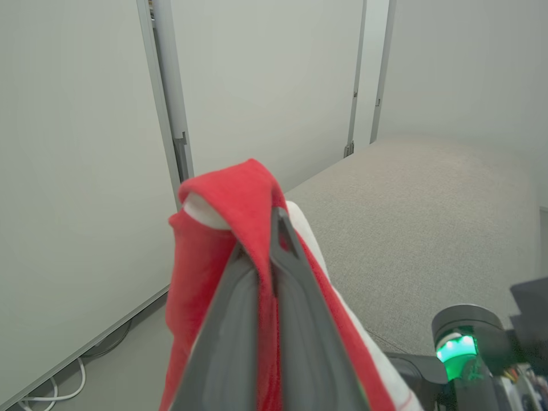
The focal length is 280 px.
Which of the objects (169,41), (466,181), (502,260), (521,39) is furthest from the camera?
(521,39)

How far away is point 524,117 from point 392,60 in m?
0.617

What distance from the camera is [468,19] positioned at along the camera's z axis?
107.3 centimetres

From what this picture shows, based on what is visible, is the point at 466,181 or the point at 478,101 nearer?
the point at 466,181

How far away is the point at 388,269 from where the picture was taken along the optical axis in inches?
17.82

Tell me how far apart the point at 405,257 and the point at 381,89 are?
1219 mm

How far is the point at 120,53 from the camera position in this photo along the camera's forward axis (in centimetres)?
54.2

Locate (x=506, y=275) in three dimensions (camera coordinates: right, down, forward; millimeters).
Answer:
(376, 114, 443)

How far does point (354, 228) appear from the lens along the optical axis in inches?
21.77

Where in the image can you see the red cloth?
[228, 200]

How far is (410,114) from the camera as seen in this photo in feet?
4.553

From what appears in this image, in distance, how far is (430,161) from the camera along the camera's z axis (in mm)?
856

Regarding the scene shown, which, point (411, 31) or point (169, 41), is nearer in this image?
point (169, 41)

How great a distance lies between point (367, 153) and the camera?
985 millimetres

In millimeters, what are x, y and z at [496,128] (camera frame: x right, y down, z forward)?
(973, -336, 1183)

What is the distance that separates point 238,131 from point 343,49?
731 millimetres

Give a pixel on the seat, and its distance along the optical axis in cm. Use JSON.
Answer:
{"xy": [423, 228], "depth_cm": 54.1}

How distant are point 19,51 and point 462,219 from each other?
0.856 metres

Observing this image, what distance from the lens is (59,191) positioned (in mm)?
528
